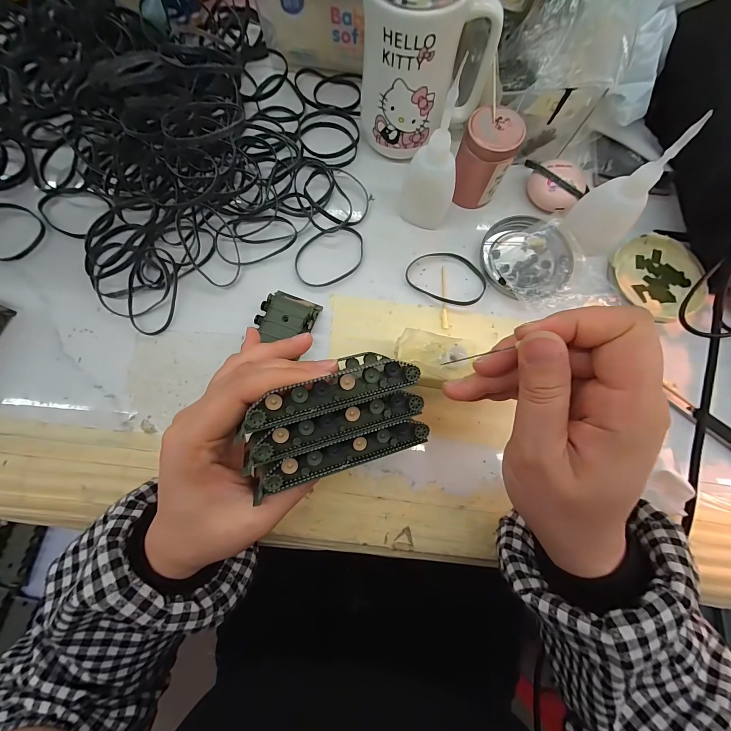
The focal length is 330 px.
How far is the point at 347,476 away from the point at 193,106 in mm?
343

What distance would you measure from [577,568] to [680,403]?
7.73 inches

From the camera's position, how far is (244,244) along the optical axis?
290mm

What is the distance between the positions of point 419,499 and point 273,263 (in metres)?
0.233

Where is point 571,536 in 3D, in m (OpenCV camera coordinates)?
(0.096, 0.079, 0.151)

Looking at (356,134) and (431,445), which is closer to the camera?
(431,445)

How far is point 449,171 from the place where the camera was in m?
0.252

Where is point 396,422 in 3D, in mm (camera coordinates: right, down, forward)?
(17, 31, 178)

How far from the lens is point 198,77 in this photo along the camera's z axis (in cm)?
29.4

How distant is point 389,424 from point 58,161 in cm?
42.0

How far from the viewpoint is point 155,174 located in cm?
30.3

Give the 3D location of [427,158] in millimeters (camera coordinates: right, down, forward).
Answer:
(46, -154, 242)

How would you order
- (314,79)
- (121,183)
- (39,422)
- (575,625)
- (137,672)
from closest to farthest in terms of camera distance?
1. (575,625)
2. (137,672)
3. (39,422)
4. (121,183)
5. (314,79)

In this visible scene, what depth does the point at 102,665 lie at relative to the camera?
199mm

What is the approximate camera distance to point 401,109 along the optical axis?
0.879 feet

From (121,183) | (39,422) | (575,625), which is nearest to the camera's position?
(575,625)

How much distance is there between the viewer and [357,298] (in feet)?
0.936

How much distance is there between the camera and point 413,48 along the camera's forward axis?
0.739 ft

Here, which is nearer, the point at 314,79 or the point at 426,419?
the point at 426,419

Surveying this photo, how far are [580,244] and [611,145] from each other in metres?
0.122

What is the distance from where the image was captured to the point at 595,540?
0.147 metres

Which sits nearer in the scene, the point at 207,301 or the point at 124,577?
the point at 124,577

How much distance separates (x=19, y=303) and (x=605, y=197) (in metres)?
0.489
